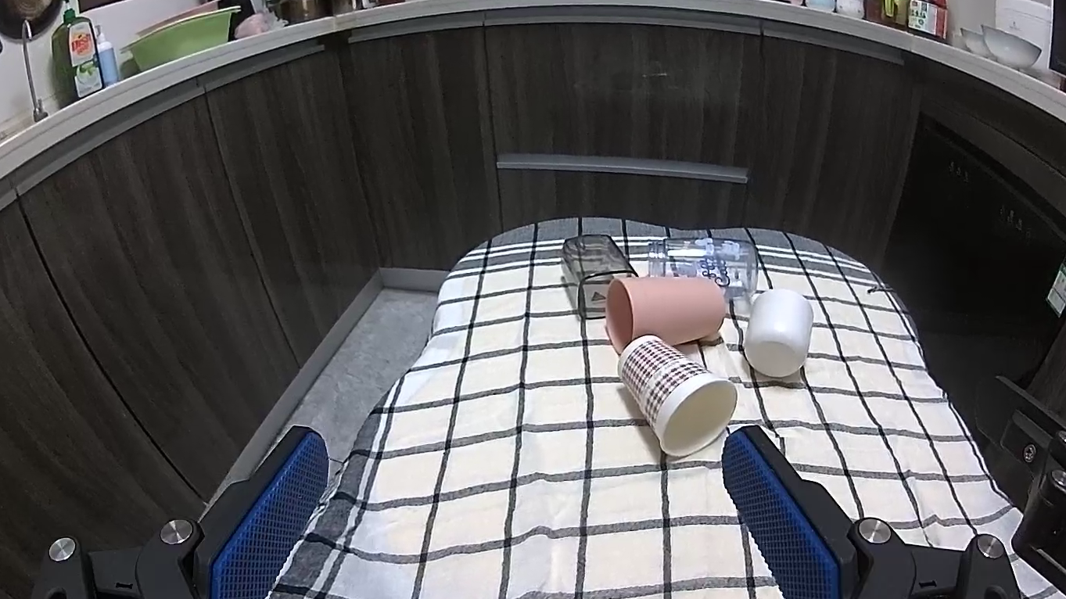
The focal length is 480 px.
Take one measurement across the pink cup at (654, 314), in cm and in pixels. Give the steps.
Physical span ≈ 12.1 cm
Edge pixels: (606, 316), (726, 312)
Span in pixels = √((726 - 606)² + (316 - 312)²) = 120 px
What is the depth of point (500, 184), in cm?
113.8
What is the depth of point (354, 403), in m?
1.073
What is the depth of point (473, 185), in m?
1.156
